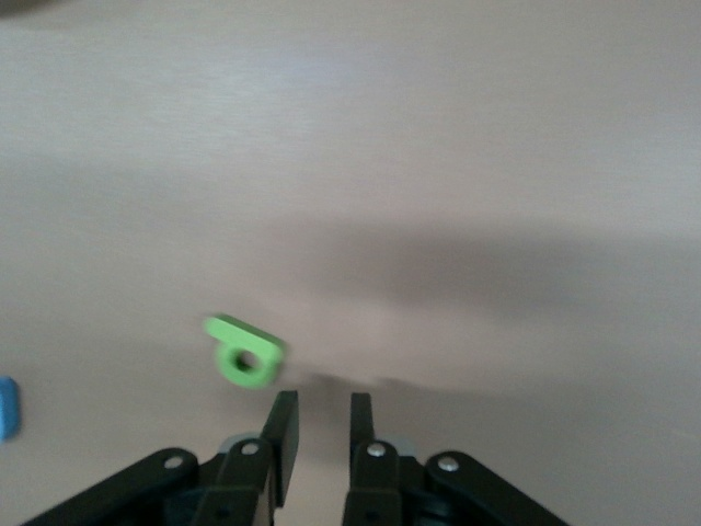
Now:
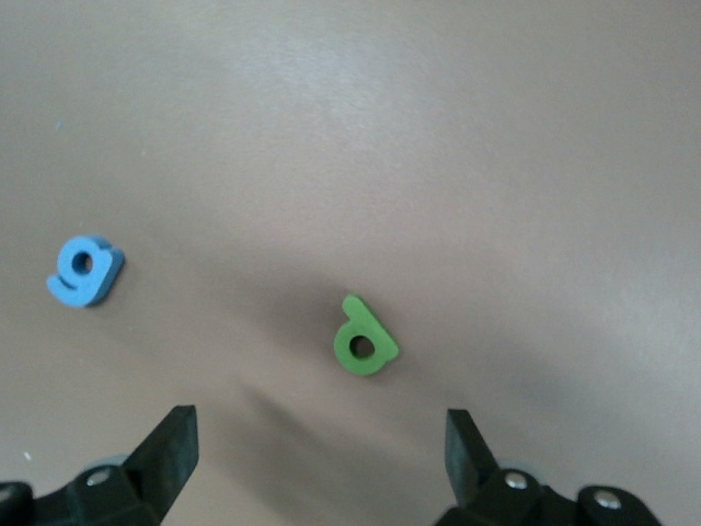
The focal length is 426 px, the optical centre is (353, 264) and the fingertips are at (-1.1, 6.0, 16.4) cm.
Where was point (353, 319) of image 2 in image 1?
[223, 339]
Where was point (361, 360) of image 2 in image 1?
[255, 372]
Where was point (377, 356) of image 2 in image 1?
[266, 362]
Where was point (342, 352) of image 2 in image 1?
[231, 373]
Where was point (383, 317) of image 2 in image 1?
[255, 323]
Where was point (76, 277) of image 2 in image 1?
out of view
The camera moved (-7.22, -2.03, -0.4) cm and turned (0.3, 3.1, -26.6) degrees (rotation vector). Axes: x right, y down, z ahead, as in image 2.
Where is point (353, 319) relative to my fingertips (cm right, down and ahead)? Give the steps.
In image 1: (223, 339)
Lens distortion: small
Corrected for the turn = (223, 339) rotated by (-0.3, -3.1, 26.6) degrees = (177, 270)
Parallax in x = 177 - 353 = -176 px
Pixels from centre = 177 - 353 = -176 px
Depth = (focal length * move right - pixels from centre * move ahead) / parallax = (426 * (-7.22) - (-176) * (-0.4)) / (-176) = (-3075.72 - 70.4) / (-176) = -3146.12 / (-176) = 17.9 cm
Right of the camera = (x - centre x) * depth / focal length = (353 - 353) * 17.9 / 426 = 0.0 cm
Down from the camera = (y - centre y) * depth / focal length = (319 - 264) * 17.9 / 426 = 2.3 cm
Offset = (right, down, depth) - fingertips = (0.0, 2.3, 17.9) - (-1.1, 6.0, 16.4) = (1.1, -3.7, 1.5) cm
If I closed now, would that point be between the fingertips? no
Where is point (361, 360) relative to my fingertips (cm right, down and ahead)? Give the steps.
In image 1: (255, 372)
Lens distortion: small
Corrected for the turn = (255, 372) rotated by (-0.3, -3.1, 26.6) degrees = (192, 314)
Parallax in x = 192 - 361 = -169 px
Pixels from centre = 192 - 353 = -161 px
Depth = (focal length * move right - pixels from centre * move ahead) / parallax = (426 * (-7.22) - (-161) * (-0.4)) / (-169) = (-3075.72 - 64.4) / (-169) = -3140.12 / (-169) = 18.6 cm
Right of the camera = (x - centre x) * depth / focal length = (361 - 353) * 18.6 / 426 = 0.3 cm
Down from the camera = (y - centre y) * depth / focal length = (360 - 264) * 18.6 / 426 = 4.2 cm
Offset = (right, down, depth) - fingertips = (0.3, 4.2, 18.6) - (-1.1, 6.0, 16.4) = (1.4, -1.8, 2.2) cm
If I closed now, would that point be between the fingertips? no
